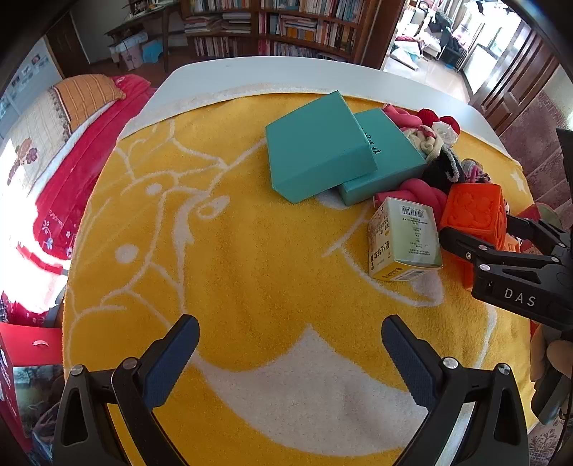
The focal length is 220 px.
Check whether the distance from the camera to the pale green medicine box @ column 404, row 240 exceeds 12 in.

No

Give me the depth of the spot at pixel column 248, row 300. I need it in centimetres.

~16 cm

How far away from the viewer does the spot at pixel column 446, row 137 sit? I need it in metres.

~0.20 m

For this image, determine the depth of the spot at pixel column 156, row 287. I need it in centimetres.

~16 cm

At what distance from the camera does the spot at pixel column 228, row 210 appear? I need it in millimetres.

~184 mm

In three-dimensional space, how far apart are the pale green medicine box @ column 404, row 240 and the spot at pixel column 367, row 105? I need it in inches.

~9 in

